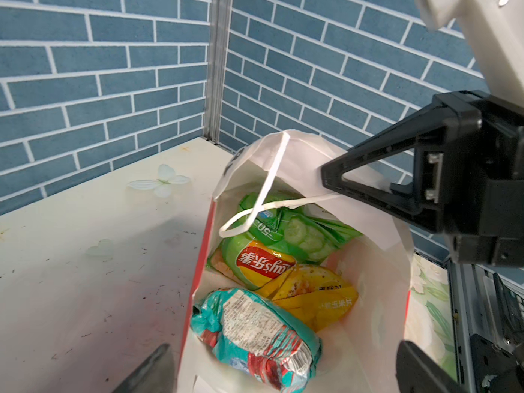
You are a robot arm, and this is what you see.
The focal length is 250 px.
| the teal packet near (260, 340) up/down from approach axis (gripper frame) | 11 cm down |
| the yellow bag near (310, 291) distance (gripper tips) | 20 cm |
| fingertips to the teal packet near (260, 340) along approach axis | 9 cm |
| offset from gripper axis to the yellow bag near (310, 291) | 3 cm to the right and 12 cm down |
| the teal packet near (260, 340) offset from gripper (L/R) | 2 cm to the left |
